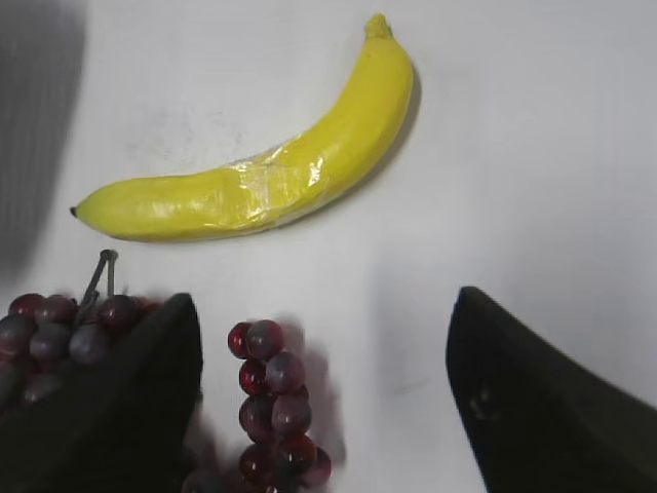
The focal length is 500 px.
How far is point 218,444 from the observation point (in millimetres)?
259

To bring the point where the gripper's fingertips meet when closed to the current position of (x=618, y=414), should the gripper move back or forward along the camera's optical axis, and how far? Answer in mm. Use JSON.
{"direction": "back", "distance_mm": 50}

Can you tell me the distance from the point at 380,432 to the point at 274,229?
10.9cm

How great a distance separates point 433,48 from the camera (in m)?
0.239

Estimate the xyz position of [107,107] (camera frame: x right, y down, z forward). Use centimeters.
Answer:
(-11.8, -6.4, 26.8)

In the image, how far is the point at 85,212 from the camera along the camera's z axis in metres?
0.244

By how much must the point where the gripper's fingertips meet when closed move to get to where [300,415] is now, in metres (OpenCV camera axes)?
(-0.012, 0.056, 0.098)

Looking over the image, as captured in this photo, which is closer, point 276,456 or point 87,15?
point 276,456

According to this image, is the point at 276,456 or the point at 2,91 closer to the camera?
the point at 276,456

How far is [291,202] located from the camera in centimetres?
22.4

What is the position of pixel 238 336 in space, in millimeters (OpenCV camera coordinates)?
(-44, 51, 239)

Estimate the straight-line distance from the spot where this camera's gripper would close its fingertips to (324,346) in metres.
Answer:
0.132

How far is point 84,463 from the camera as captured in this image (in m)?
0.068

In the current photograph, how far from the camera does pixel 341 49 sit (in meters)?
0.248

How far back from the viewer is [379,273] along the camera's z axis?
0.801ft

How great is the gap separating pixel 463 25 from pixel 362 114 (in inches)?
2.66

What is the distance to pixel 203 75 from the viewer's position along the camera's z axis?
0.262 meters

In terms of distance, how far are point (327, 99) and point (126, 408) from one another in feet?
0.635

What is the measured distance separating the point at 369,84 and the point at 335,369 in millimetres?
135

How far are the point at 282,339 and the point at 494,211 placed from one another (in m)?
0.115

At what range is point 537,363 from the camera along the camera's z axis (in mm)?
86

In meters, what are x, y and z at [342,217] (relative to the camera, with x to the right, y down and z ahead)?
(0.006, -0.005, 0.247)

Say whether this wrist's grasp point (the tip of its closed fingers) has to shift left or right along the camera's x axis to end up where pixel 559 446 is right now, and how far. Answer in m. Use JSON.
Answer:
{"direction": "right", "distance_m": 0.033}

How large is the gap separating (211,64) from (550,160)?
17.3 cm
